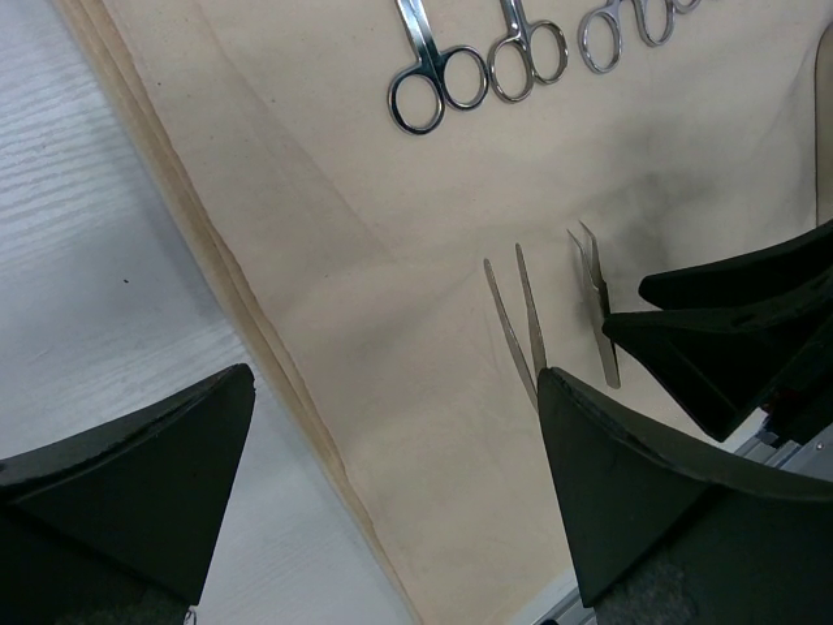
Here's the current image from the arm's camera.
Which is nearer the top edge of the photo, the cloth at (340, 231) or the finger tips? The cloth at (340, 231) is closer to the top edge than the finger tips.
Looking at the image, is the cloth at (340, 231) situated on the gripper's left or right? Left, no doubt.
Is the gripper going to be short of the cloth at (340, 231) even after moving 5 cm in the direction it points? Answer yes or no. Yes.
